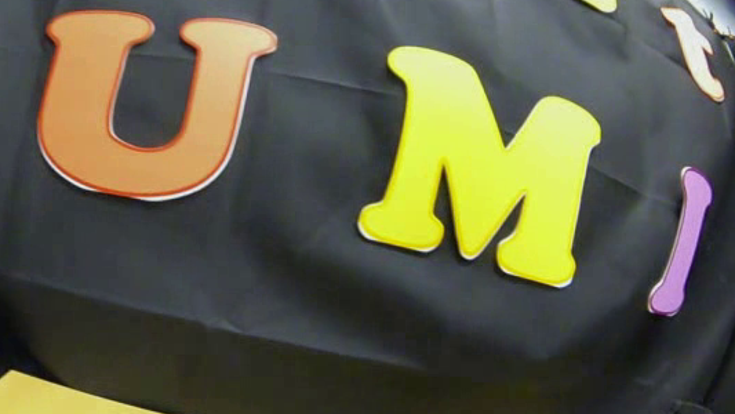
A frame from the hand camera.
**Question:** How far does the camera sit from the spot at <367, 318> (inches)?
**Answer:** About 21.7 inches from the camera.

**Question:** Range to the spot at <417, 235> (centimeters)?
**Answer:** About 56.5 centimeters.

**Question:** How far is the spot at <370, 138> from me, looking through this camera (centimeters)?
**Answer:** Close to 55.6 centimeters.

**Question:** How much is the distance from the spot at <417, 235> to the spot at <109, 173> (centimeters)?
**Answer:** Around 39.9 centimeters.

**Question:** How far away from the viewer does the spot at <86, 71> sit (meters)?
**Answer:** I'd estimate 0.476 meters.

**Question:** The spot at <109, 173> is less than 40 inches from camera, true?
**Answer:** Yep

